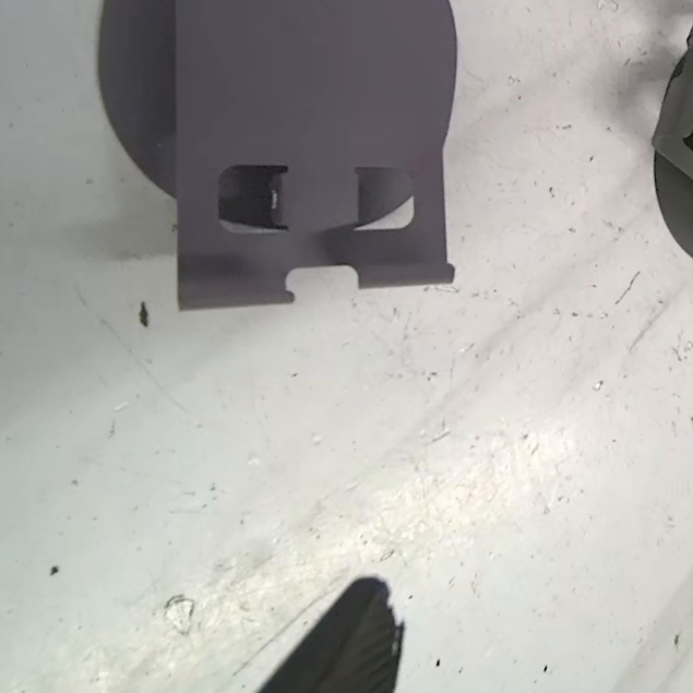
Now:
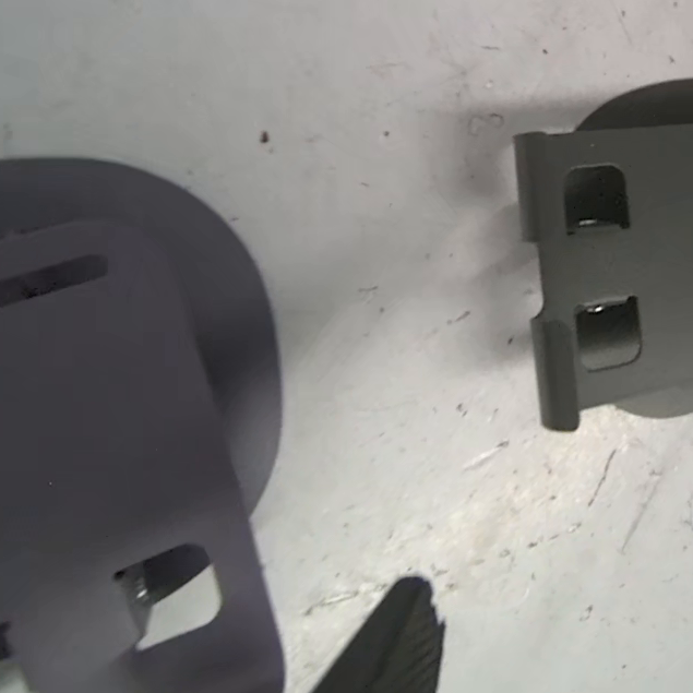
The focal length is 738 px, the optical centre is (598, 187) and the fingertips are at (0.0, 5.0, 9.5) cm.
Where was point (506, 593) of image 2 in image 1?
[550, 341]
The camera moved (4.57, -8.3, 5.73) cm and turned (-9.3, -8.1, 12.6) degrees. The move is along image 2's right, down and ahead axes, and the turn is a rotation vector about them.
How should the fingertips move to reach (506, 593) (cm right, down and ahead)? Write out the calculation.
Match in image 1: (550, 341)
Lens distortion: small
Without the rotation = (550, 341) rotated by (9.3, 8.1, -12.6) degrees = (675, 215)
Shift in y = 215 - 593 = -378 px
Pixels from centre = 215 - 187 = 28 px
Depth = (focal length * move down - pixels from centre * move ahead) / shift = (738 * (-8.3) - 28 * 5.73) / (-378) = (-6125.4 - 160.44) / (-378) = -6285.84 / (-378) = 16.6 cm
Right of the camera ≈ -2.1 cm
Down from the camera ≈ 8.6 cm
Offset = (right, down, depth) - fingertips = (-2.1, 8.6, 16.6) - (0.0, 5.0, 9.5) = (-2.1, 3.6, 7.1) cm
Between the fingers? no
